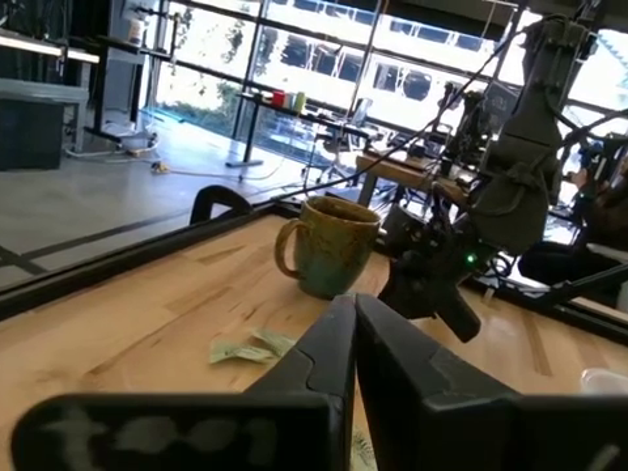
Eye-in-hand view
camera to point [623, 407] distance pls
35 millimeters.
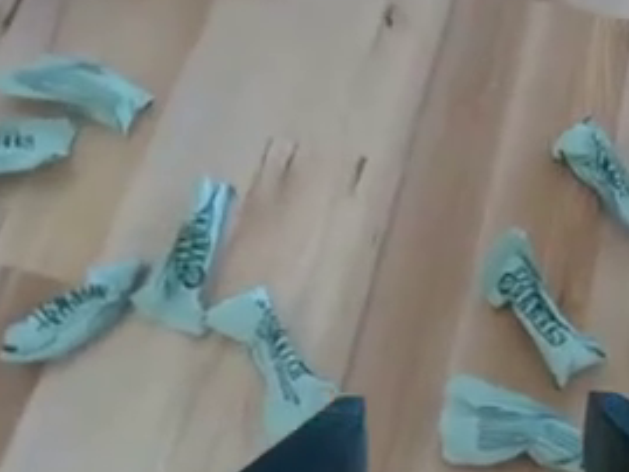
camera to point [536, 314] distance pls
248 millimeters.
